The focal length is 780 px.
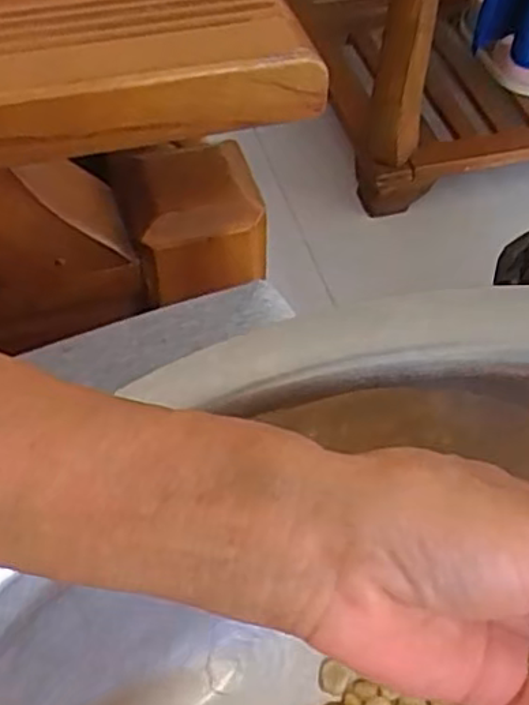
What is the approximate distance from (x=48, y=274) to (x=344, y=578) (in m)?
0.323

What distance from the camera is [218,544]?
20.2 centimetres

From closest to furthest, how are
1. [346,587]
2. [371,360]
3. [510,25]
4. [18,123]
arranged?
[346,587]
[371,360]
[18,123]
[510,25]

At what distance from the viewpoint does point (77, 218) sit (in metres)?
0.444

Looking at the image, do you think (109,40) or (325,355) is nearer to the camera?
(325,355)

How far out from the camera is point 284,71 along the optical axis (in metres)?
0.388

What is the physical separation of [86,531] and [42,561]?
0.017 metres

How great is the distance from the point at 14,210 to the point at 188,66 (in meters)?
0.123

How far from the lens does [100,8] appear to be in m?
0.414

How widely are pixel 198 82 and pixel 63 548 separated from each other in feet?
0.828

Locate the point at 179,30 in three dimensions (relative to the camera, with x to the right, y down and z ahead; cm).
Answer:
(-4.4, -16.8, 39.9)

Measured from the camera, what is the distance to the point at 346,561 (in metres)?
0.194

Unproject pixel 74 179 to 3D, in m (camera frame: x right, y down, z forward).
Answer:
(-0.113, -0.103, 0.457)

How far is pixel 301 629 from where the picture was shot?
0.201 meters

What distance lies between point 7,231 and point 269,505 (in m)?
0.288

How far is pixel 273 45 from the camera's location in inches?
15.50

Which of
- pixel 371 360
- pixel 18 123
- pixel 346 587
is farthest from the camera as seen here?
pixel 18 123

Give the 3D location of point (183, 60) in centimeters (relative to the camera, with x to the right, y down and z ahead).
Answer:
(-4.0, -14.4, 38.0)

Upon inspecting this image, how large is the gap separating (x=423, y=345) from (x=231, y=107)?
0.193m

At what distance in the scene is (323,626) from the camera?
7.84 inches

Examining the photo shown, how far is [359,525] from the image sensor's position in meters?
0.192

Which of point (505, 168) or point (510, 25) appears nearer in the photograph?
point (510, 25)

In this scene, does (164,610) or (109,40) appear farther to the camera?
(109,40)
